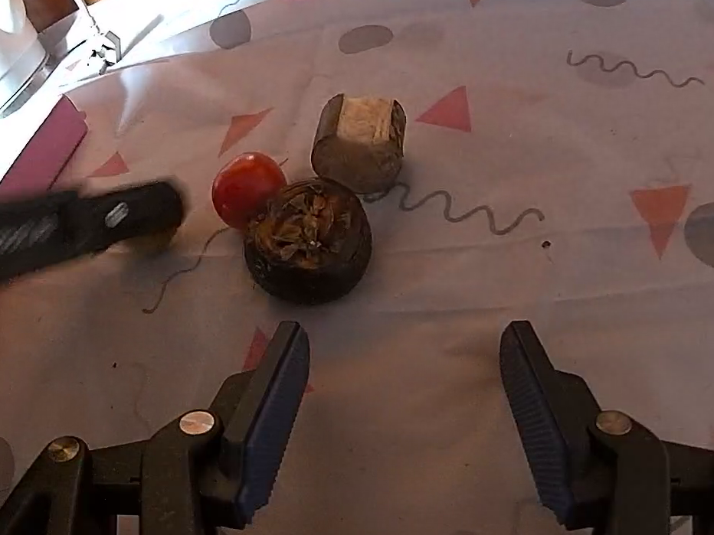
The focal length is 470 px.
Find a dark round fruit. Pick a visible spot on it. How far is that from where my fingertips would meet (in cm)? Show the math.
Where the fingertips would meet: pixel (407, 335), depth ≈ 12.9 cm
Dark round fruit: pixel (309, 246), depth ≈ 13.7 cm
Ahead = object depth - fingertip depth = 13.7 - 12.9 = 0.8 cm
Right of the fingertips ≈ -2.9 cm
Down from the fingertips ≈ -2.4 cm
Total distance = sqrt(ahead^2 + right^2 + down^2) = sqrt(0.8^2 + (-2.9)^2 + (-2.4)^2) = 3.8 cm
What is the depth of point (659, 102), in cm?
17.6
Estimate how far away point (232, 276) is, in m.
0.16
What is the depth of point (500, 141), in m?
0.18
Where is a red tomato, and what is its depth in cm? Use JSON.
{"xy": [245, 184], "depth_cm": 16.5}
